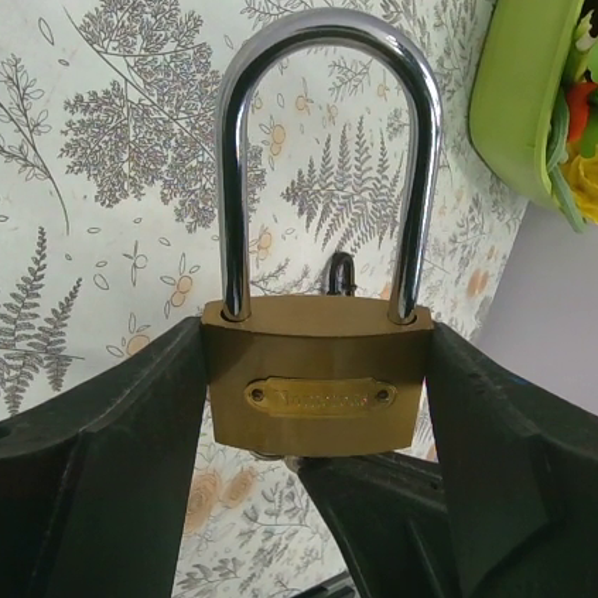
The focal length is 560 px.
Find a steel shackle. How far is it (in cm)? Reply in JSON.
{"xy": [358, 30], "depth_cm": 10.1}
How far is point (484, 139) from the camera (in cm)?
50.6
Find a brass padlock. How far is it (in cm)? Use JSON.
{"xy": [314, 375], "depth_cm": 13.6}
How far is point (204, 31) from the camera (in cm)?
24.2
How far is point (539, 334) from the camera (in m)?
0.762
